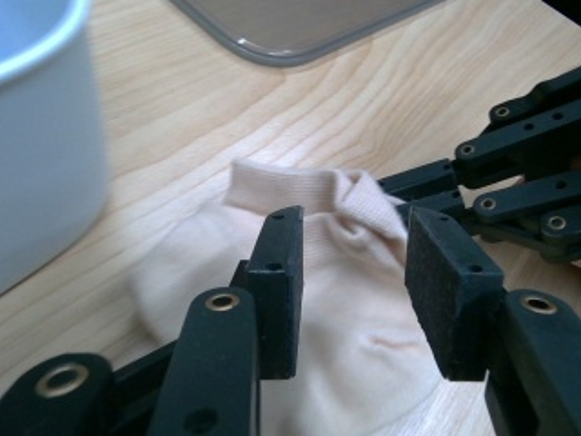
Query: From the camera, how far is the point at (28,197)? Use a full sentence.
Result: The estimated depth of the point at (28,197) from the camera is 10.5 centimeters.
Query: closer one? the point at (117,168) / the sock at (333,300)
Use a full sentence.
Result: Between the point at (117,168) and the sock at (333,300), the lens is nearest to the sock at (333,300).
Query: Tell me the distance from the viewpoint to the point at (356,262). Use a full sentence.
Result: As far as I can tell, the point at (356,262) is 12.3 centimeters from the camera.
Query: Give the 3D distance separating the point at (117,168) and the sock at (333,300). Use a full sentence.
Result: A straight line from the point at (117,168) to the sock at (333,300) would be 10.3 centimeters long.
